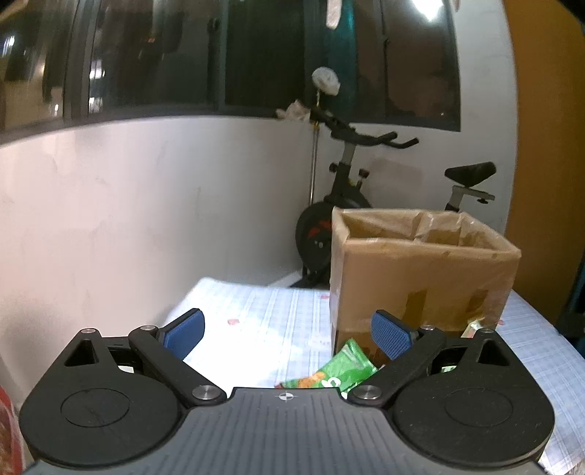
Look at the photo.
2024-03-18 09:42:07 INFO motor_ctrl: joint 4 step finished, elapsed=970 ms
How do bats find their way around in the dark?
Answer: Many bats make high-pitched sounds and listen for the echoes.
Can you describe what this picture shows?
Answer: Two black gripper fingers with blue pads are in front of an open cardboard box and some green and white items, with an exercise bike, a white wall and dark windows behind.
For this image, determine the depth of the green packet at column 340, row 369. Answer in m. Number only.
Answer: 0.315
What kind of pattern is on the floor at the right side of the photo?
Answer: It has pale, wood-like planks with lines between them.
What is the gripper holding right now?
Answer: Nothing that can be seen.
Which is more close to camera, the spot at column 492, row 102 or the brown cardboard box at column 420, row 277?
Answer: brown cardboard box at column 420, row 277
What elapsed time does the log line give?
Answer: 970 ms
